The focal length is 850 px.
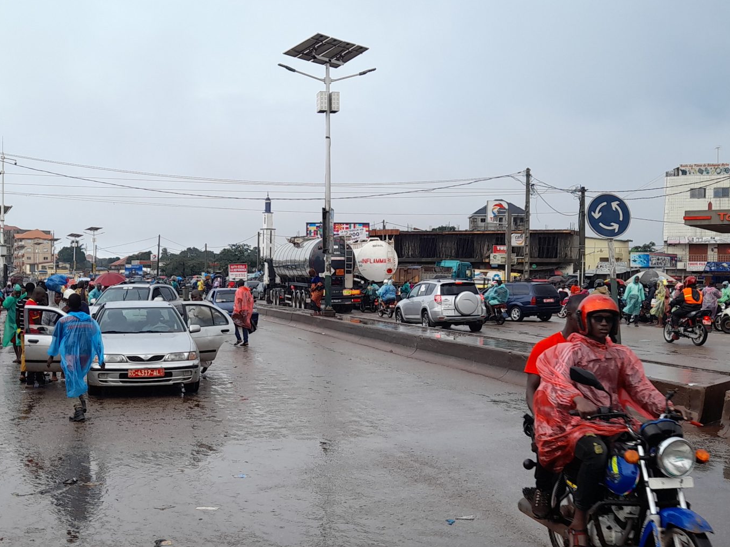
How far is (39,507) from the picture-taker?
6.48m

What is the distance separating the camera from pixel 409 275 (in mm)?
69902

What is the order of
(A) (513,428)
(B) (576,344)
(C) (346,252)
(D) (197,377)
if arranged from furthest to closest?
(C) (346,252) → (D) (197,377) → (A) (513,428) → (B) (576,344)

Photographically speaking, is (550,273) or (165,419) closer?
(165,419)

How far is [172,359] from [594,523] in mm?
9092

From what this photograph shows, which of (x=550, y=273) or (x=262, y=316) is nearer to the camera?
(x=262, y=316)

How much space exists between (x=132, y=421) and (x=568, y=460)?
282 inches

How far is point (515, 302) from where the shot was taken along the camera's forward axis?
34.2 m

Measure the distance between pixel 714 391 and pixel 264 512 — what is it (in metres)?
7.01

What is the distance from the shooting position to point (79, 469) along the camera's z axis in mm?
7851

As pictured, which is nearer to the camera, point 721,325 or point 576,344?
point 576,344

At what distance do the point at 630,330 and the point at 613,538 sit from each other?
26.4 meters

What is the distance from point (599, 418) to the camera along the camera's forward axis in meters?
4.80

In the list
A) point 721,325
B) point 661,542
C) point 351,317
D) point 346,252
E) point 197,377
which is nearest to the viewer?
point 661,542

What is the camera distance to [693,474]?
8.11 meters

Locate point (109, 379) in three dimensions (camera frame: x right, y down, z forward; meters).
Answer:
(-3.83, 1.59, 12.49)

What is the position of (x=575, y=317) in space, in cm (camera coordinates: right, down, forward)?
(130, 28, 541)

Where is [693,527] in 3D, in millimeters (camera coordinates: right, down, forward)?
(1539, 1200, 4092)

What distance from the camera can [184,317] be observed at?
1583 centimetres

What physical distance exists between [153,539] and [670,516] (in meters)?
3.33

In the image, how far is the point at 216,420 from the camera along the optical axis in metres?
10.8

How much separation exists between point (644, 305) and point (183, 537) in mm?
32182

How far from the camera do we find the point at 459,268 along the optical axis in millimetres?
56657
